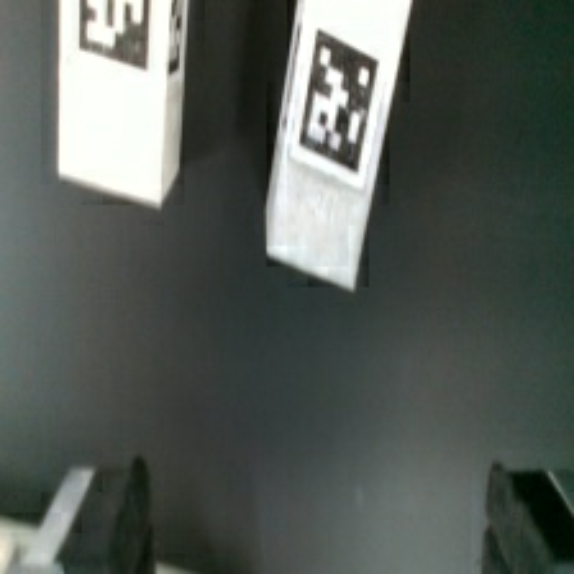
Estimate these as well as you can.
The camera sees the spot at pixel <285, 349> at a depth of 0.173 m.
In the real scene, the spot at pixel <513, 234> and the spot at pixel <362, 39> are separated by 0.092 m, point to point.
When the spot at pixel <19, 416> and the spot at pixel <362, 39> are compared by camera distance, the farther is the spot at pixel <19, 416>.
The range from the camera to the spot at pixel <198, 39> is 0.147 m.
